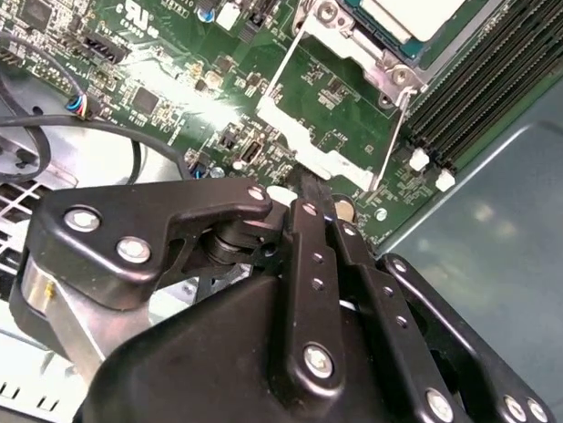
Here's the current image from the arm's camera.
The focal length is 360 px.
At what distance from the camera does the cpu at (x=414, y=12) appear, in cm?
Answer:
15.8 cm.
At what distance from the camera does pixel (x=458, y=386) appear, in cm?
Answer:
9.4 cm.
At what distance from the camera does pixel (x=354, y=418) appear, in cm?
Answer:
6.3 cm.
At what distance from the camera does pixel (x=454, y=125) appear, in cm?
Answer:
19.1 cm.
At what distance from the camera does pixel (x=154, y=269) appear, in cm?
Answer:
6.9 cm.
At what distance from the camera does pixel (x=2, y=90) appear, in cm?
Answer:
17.8 cm.
